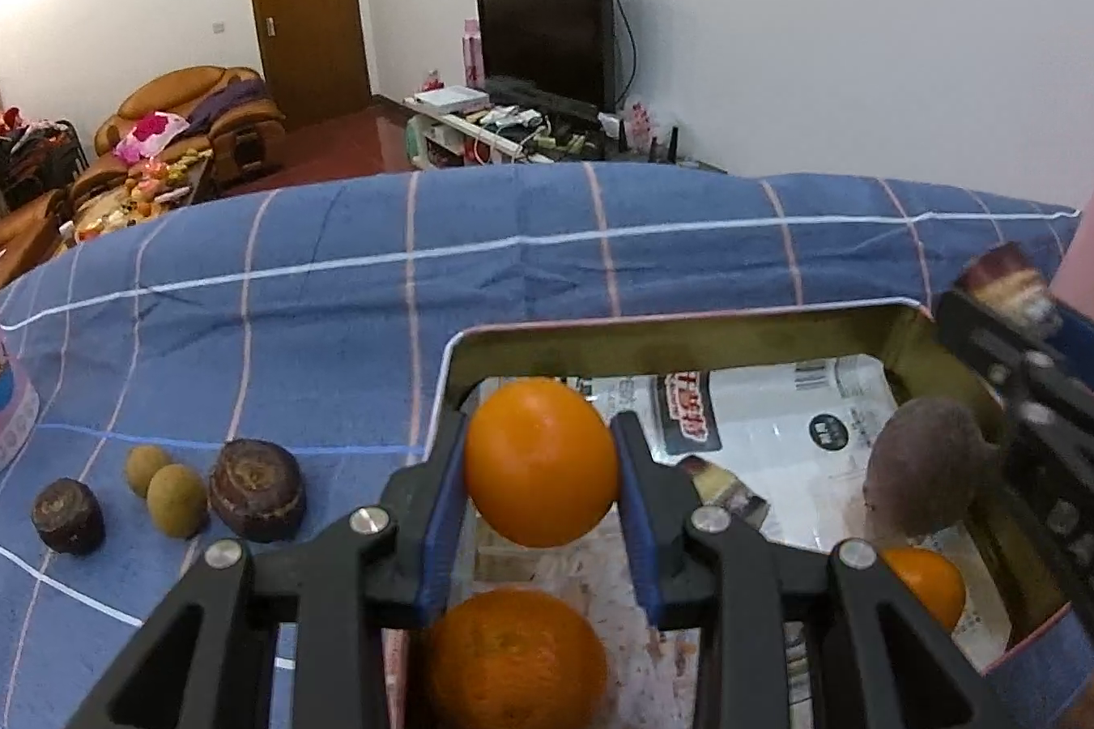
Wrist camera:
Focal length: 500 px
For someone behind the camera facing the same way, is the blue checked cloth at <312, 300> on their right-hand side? no
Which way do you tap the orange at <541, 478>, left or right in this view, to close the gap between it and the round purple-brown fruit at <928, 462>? right
